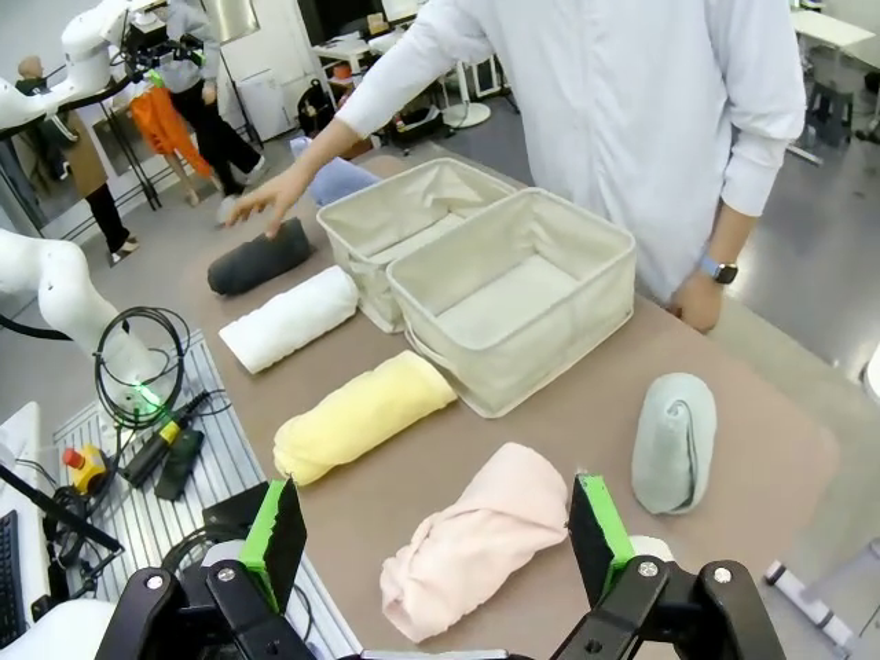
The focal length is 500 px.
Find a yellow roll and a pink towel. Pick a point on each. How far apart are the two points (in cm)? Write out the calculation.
Yellow roll: pixel (389, 398), depth ≈ 59.8 cm
Pink towel: pixel (509, 516), depth ≈ 45.8 cm
Difference across the image ≈ 16.2 cm
Depth difference = 59.8 − 45.8 = 14.0 cm
Total distance = √(difference across the image² + depth difference²) = √(16.2² + 14.0²) = 21.4 cm
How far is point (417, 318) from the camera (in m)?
0.63
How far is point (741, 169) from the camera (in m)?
0.56
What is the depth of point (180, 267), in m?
2.78
